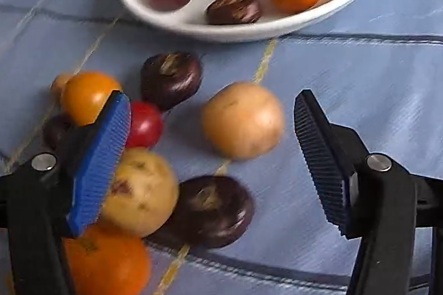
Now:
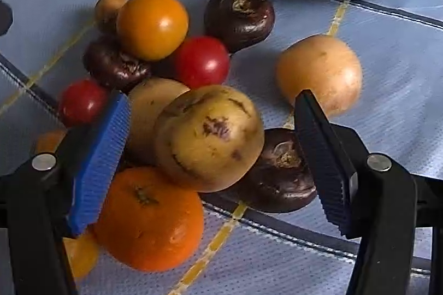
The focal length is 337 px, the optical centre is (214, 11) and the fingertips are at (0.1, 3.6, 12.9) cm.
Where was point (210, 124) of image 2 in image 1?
[116, 185]
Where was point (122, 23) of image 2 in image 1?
[64, 102]
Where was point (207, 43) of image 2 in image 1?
[140, 108]
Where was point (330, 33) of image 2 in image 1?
[258, 73]
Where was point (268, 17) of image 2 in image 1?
[194, 72]
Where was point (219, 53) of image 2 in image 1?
[151, 115]
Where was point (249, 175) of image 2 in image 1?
[173, 221]
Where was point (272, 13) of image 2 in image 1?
[199, 68]
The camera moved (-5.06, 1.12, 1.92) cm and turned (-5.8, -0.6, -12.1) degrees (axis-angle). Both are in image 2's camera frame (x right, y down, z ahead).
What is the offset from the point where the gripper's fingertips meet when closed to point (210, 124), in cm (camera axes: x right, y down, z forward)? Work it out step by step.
Match in image 1: (116, 185)
Lens distortion: too large to triangulate
Depth ≈ 11.0 cm
Right of the camera = (x - centre x) · depth / focal length = (210 - 214) · 11.0 / 337 = -0.1 cm
Down from the camera = (y - centre y) · depth / focal length = (124 - 11) · 11.0 / 337 = 3.7 cm
From the fingertips = (right, down, depth) - fingertips = (-0.1, 3.7, 11.0) - (0.1, 3.6, 12.9) = (-0.2, 0.1, -1.9) cm
Between the fingers? yes
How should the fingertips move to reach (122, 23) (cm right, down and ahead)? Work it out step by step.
Match in image 1: (64, 102)
Lens distortion: too large to triangulate
Depth ≈ 17.6 cm
Right of the camera ≈ -5.0 cm
Down from the camera ≈ 0.6 cm
From the fingertips = (right, down, depth) - fingertips = (-5.0, 0.6, 17.6) - (0.1, 3.6, 12.9) = (-5.1, -3.0, 4.7) cm
Between the fingers? no
